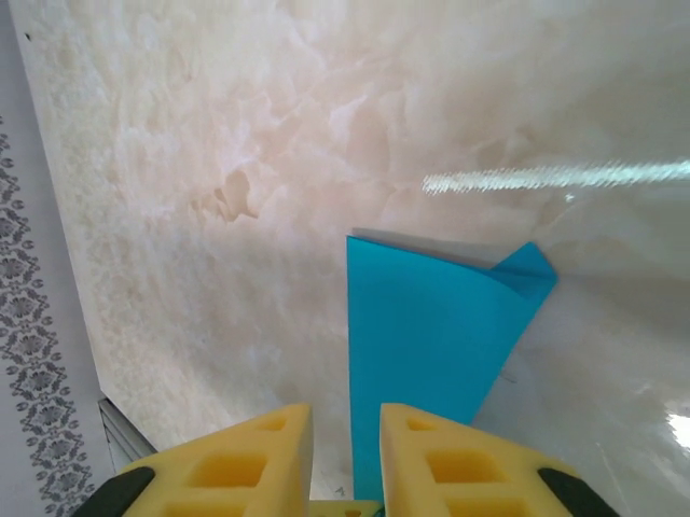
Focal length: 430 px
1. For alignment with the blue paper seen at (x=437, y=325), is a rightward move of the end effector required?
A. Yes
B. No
A.
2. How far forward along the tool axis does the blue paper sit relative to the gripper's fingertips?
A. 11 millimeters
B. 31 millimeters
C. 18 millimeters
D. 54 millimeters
D.
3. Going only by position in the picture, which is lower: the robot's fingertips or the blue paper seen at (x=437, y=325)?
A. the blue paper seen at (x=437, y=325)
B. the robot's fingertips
B.
